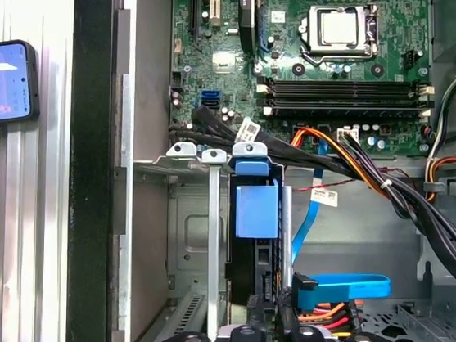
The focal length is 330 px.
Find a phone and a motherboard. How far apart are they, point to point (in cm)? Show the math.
Phone: at (14, 61), depth ≈ 30.9 cm
Motherboard: at (285, 54), depth ≈ 30.5 cm
Difference in the image plane ≈ 26.1 cm
Depth difference = 30.9 - 30.5 = 0.4 cm
Total distance = √(difference in the image plane² + depth difference²) = √(26.1² + 0.4²) = 26.1 cm
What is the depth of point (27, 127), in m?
0.322
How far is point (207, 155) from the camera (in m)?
0.161
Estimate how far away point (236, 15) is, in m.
0.307
